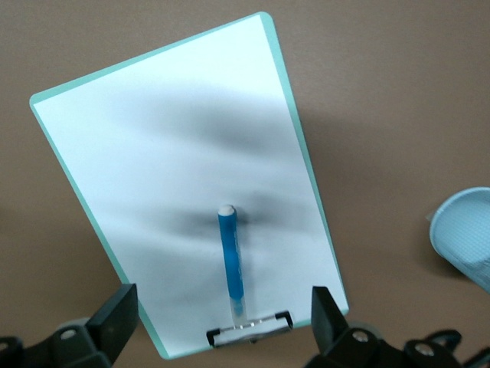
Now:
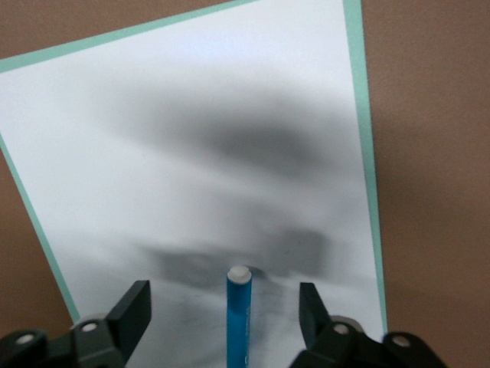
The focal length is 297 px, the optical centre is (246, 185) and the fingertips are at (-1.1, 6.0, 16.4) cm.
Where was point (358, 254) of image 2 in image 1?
[306, 203]
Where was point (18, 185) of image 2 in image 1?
[67, 175]
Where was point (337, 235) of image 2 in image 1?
[290, 190]
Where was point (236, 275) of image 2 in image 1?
[224, 211]
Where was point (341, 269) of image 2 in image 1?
[297, 215]
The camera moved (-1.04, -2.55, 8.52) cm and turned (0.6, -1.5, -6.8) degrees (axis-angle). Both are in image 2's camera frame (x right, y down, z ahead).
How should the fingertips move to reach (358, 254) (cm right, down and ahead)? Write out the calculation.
In image 1: (306, 203)
Lens distortion: small
Corrected for the turn = (306, 203) rotated by (-0.6, 1.5, 6.8) degrees = (311, 214)
Shift in x = 311 − 358 = -47 px
Pixels from centre = 311 − 246 = 65 px
Depth = (focal length × move right − pixels from centre × move ahead) ÷ shift = (297 × (-1.04) − 65 × 8.52) ÷ (-47) = (-308.88 − 553.8) ÷ (-47) = -862.68 ÷ (-47) = 18.4 cm
Right of the camera = (x − centre x) × depth ÷ focal length = (358 − 246) × 18.4 ÷ 297 = 6.9 cm
Down from the camera = (y − centre y) × depth ÷ focal length = (254 − 185) × 18.4 ÷ 297 = 4.3 cm
From the fingertips = (right, down, depth) − fingertips = (6.9, 4.3, 18.4) − (-1.1, 6.0, 16.4) = (8.0, -1.7, 2.0) cm
Would closing now pinch that exact spot? no
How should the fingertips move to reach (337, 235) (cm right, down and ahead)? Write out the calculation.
In image 1: (290, 190)
Lens distortion: small
Corrected for the turn = (290, 190) rotated by (-0.6, 1.5, 6.8) degrees = (297, 199)
Shift in x = 297 − 337 = -40 px
Pixels from centre = 297 − 246 = 51 px
Depth = (focal length × move right − pixels from centre × move ahead) ÷ shift = (297 × (-1.04) − 51 × 8.52) ÷ (-40) = (-308.88 − 434.52) ÷ (-40) = -743.4 ÷ (-40) = 18.6 cm
Right of the camera = (x − centre x) × depth ÷ focal length = (337 − 246) × 18.6 ÷ 297 = 5.7 cm
Down from the camera = (y − centre y) × depth ÷ focal length = (235 − 185) × 18.6 ÷ 297 = 3.1 cm
From the fingertips = (right, down, depth) − fingertips = (5.7, 3.1, 18.6) − (-1.1, 6.0, 16.4) = (6.8, -2.9, 2.2) cm
Would closing now pinch that exact spot? no
